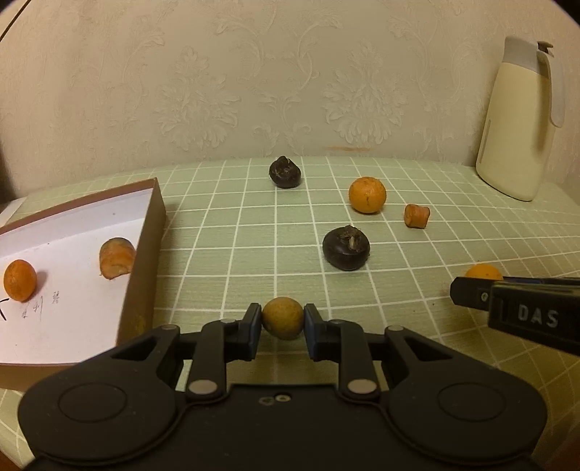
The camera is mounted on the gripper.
- How far is the bench at [399, 254] to the small tan fruit at [283, 318]? Round it.
- Roughly 14 cm
- How do the small tan fruit at [283, 318] and the bench at [399, 254] compare, which is closer to the camera?
- The small tan fruit
- Looking at this photo, what's the depth of the box at [145, 261]? Round it.
- Roughly 18 cm
- Depth-wise, how much farther is the spot at pixel [151, 265] than the spot at pixel [395, 340]? Round it.
- Roughly 11 cm
- Less than 70 cm between the lens and the spot at pixel [397, 166]? (yes/no)
- Yes
- Find the depth of the spot at pixel [292, 355]. Round it.
- Roughly 16 cm
